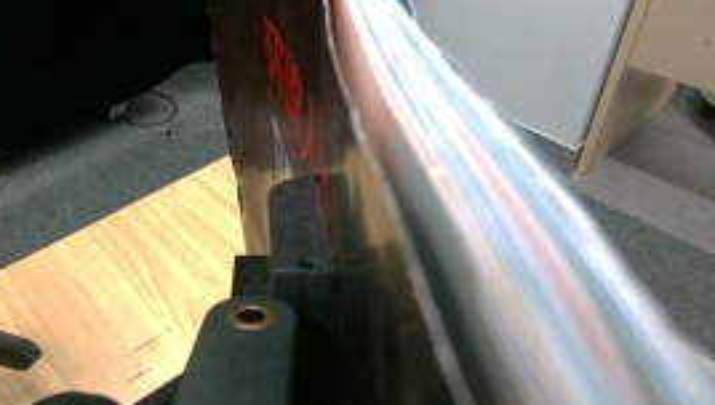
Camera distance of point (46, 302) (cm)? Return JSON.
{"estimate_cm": 43.3}

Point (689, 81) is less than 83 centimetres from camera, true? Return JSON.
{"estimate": false}

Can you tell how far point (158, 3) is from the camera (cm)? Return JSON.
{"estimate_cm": 151.3}

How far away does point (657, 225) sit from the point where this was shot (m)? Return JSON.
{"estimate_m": 1.465}

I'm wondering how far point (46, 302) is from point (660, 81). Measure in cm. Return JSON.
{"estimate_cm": 171.0}

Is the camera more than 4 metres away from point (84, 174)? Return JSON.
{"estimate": false}

